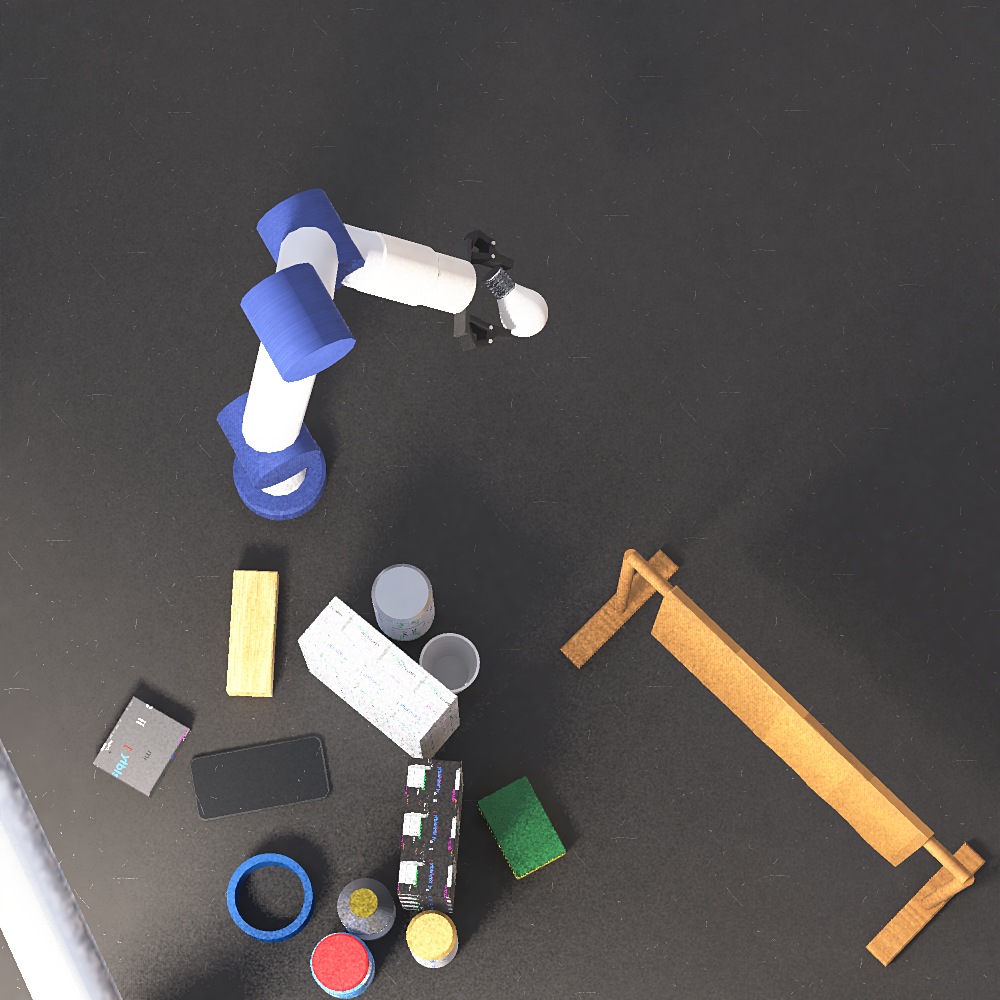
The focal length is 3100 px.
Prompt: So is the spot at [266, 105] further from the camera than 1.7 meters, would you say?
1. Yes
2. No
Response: 1. Yes

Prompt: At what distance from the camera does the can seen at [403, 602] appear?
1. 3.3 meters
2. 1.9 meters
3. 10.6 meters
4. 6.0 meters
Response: 1. 3.3 meters

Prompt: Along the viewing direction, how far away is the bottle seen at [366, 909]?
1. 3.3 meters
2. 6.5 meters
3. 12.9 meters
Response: 1. 3.3 meters

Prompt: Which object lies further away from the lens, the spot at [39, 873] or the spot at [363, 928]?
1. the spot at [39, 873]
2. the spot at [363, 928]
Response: 2. the spot at [363, 928]

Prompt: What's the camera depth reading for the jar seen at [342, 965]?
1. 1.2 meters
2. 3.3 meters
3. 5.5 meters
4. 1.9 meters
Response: 2. 3.3 meters

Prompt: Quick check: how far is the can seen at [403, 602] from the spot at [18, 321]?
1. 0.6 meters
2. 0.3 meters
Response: 1. 0.6 meters

